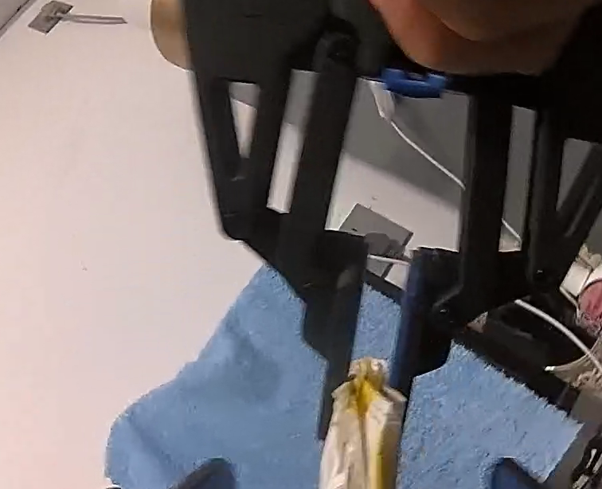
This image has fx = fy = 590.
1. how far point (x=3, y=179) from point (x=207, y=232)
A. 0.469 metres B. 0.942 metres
A. 0.469 metres
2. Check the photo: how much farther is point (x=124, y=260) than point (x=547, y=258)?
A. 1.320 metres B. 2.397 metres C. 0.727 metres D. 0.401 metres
C. 0.727 metres
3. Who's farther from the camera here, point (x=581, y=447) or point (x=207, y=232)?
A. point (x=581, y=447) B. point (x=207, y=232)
B. point (x=207, y=232)
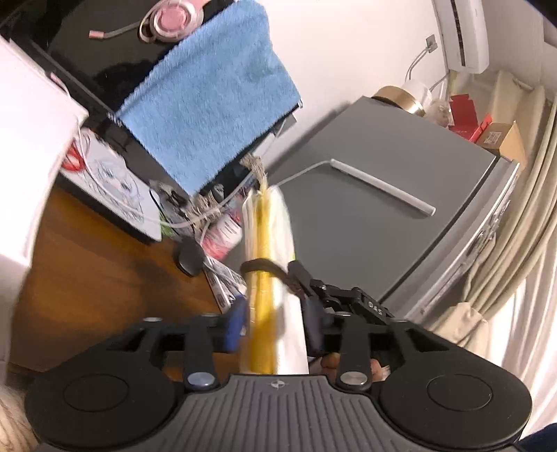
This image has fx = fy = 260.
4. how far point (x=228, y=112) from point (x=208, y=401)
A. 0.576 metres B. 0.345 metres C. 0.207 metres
A. 0.576 metres
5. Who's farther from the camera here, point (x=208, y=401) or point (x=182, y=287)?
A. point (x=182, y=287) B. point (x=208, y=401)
A. point (x=182, y=287)
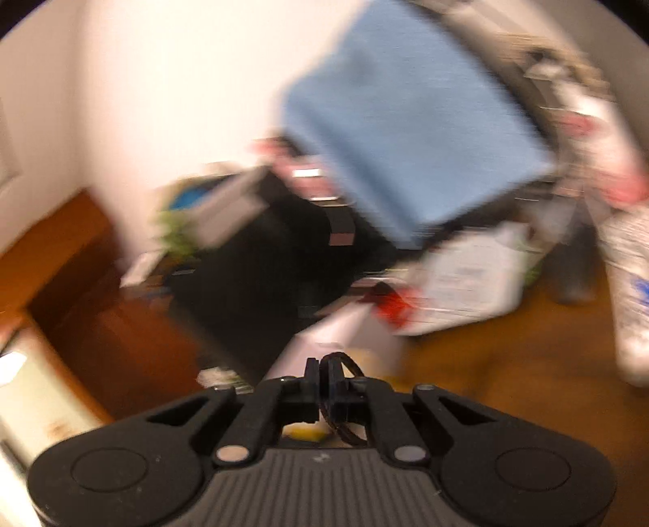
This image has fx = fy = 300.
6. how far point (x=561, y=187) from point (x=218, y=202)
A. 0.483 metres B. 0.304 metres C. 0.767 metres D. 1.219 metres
C. 0.767 metres
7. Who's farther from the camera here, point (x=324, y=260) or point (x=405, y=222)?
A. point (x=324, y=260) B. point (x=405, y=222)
A. point (x=324, y=260)
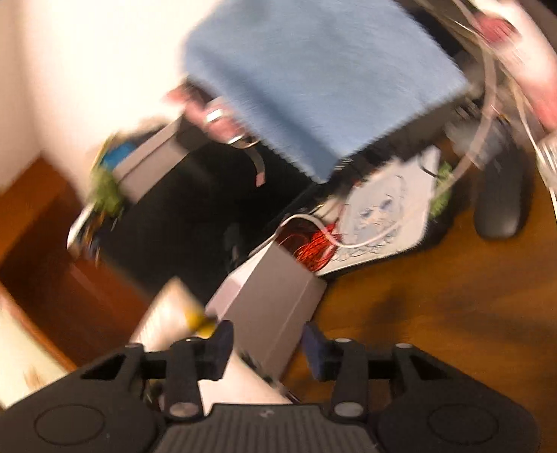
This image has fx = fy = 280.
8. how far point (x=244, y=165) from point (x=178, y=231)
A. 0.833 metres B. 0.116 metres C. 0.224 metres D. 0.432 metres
C. 0.224 metres
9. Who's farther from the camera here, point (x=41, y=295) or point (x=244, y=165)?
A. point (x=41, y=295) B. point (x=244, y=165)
A. point (x=41, y=295)
